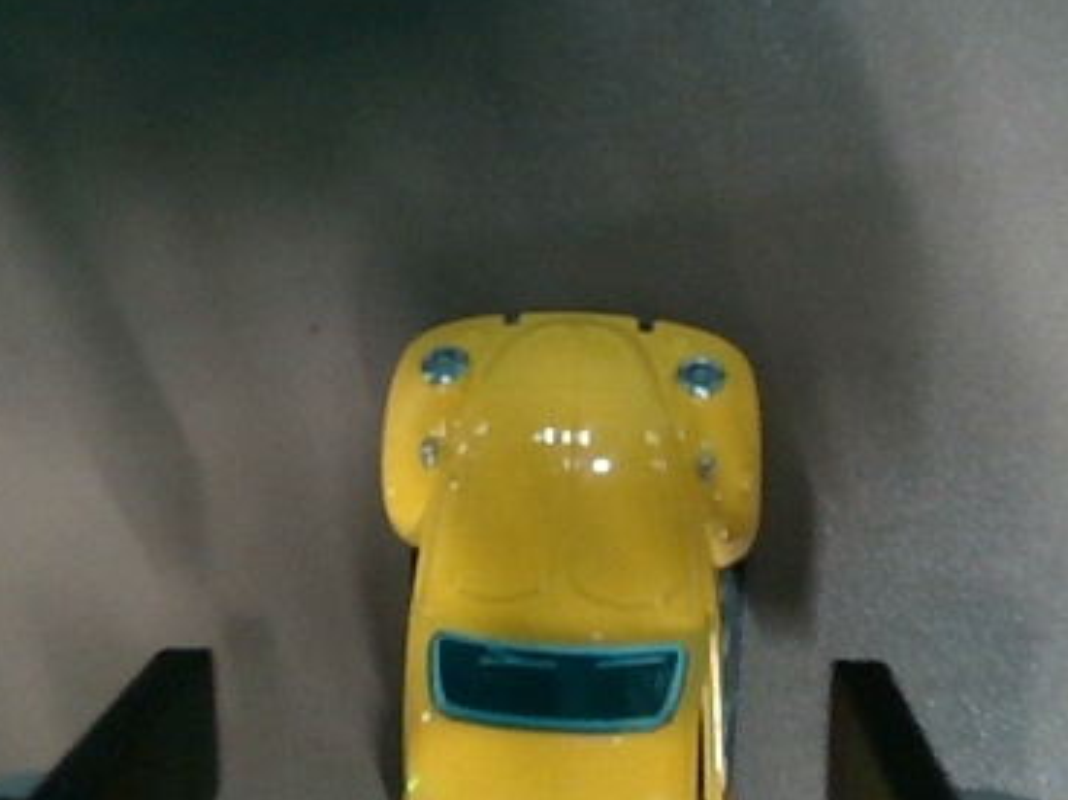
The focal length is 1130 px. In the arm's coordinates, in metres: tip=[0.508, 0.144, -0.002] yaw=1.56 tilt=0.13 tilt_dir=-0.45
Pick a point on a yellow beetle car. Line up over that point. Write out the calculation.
Yellow beetle car: pixel (568, 452)
Spot straight below the gripper: (523, 729)
Error right in the picture ≈ 0.008 m
Error up in the picture ≈ 0.048 m
Picture right, in the arm's axes = (cos(yaw), sin(yaw)) = (cos(1.56), sin(1.56)) = (0.011, 1.000)
Picture up, in the arm's axes = (-sin(yaw), cos(yaw)) = (-1.000, 0.011)
Move = error right · picture right + error up · picture up = 0.008 · (0.011, 1.000) + 0.048 · (-1.000, 0.011) = (-0.048, 0.009) m
New position = tip + move = (0.508, 0.144) + (-0.048, 0.009) = (0.460, 0.153) m
Length of the move = √((-0.048)² + 0.009²) = 0.049 m
Lined up before the move (within 0.02 m)? 0.049 ≥ 0.02, so no
